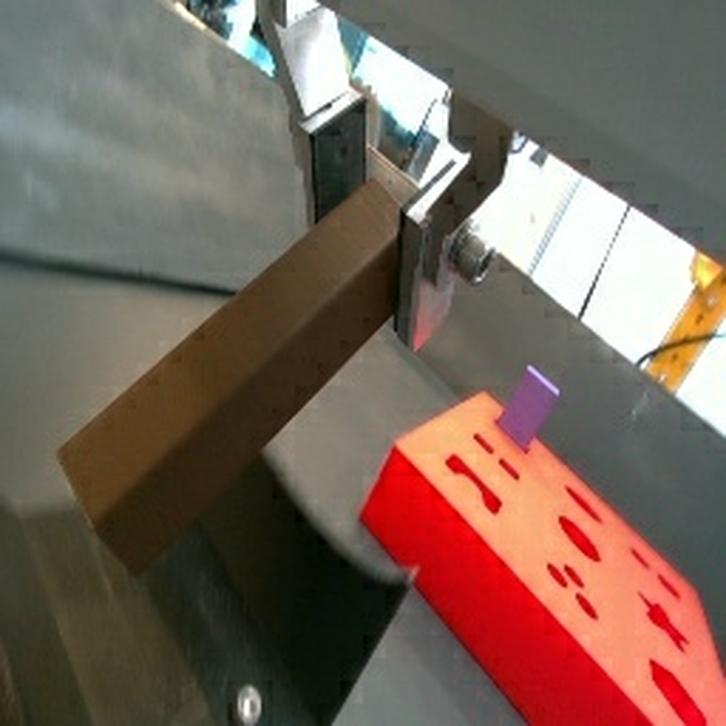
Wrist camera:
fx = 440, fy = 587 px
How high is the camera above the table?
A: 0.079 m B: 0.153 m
B
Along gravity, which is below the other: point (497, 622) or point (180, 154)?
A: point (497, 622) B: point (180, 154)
A
